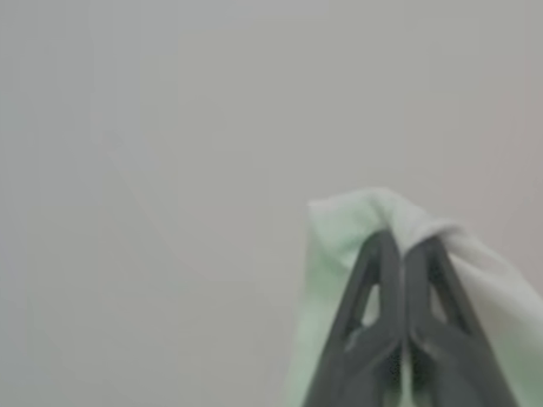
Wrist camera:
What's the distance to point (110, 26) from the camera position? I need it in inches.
approx. 13.0 in
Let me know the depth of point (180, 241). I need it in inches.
approx. 13.4 in
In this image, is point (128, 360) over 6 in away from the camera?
yes
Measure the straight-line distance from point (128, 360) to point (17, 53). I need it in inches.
approx. 6.8 in
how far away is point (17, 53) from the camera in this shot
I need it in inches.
approx. 13.0 in
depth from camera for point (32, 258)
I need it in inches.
approx. 13.3 in
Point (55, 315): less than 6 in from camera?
no
